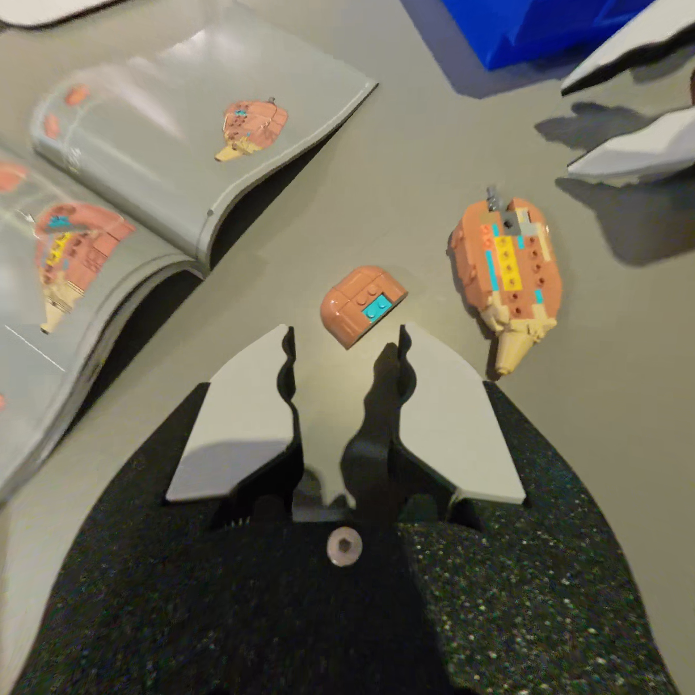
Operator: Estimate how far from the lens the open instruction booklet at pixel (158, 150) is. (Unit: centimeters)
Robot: ~15.5 cm.
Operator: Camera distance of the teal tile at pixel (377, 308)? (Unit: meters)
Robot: ~0.152 m.
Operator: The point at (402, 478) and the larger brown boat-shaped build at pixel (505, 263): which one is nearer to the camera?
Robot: The point at (402, 478).
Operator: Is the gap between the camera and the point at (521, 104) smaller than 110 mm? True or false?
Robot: False.
